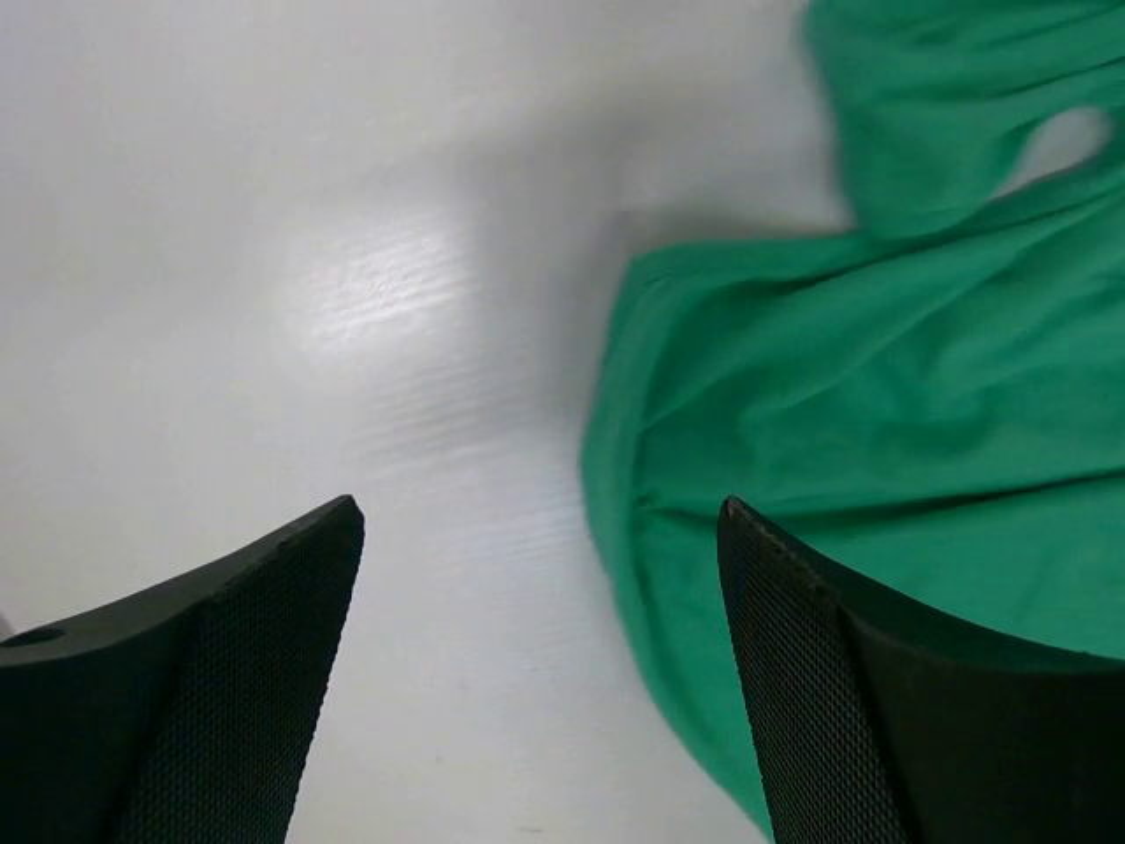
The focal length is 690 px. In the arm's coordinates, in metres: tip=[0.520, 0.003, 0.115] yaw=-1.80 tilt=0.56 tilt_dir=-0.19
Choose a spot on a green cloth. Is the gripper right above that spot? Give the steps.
Green cloth: pixel (904, 385)
Spot straight below the gripper: (554, 387)
Gap right in the image: about 0.116 m
Gap up in the image: about 0.004 m
Image right, in the arm's axes = (cos(yaw), sin(yaw)) = (cos(-1.80), sin(-1.80)) = (-0.227, -0.974)
Image up, in the arm's axes = (-sin(yaw), cos(yaw)) = (0.974, -0.227)
Move = gap right * image right + gap up * image up = 0.116 * (-0.227, -0.974) + 0.004 * (0.974, -0.227) = (-0.022, -0.114) m
Goal = tip + move = (0.520, 0.003) + (-0.022, -0.114) = (0.498, -0.111) m
Length of the move = sqrt((-0.022)^2 + (-0.114)^2) = 0.116 m
Lined up (within 0.02 m)? 0.116 >= 0.02, so no
